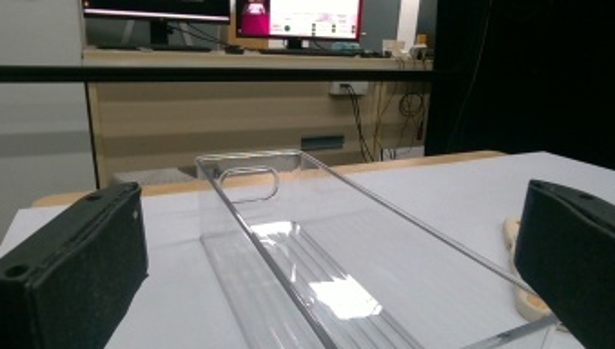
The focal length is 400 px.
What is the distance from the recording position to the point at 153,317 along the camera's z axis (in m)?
0.25

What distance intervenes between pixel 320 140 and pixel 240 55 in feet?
1.67

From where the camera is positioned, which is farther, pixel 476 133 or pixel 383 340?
pixel 476 133

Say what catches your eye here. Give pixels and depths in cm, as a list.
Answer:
- case (523, 297): 17.3 cm
- tray (338, 262): 31.7 cm

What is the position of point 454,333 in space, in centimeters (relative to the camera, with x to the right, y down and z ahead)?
(7.8, 8.4, 21.2)

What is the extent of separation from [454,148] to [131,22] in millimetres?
1634

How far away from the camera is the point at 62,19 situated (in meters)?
1.16

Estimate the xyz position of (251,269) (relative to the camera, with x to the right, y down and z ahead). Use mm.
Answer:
(-29, 49, 202)

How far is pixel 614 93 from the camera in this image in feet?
3.89

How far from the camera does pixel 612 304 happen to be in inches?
2.82

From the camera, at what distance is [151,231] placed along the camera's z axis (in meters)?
0.36

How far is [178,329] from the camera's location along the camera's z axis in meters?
0.24

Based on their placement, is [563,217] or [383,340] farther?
[383,340]

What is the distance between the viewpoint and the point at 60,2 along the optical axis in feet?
3.76

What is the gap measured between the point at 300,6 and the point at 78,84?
3.534ft

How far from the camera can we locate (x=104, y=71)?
100.7 centimetres

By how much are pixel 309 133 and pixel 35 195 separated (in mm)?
1055

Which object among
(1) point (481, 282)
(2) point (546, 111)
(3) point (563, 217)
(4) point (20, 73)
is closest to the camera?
(3) point (563, 217)
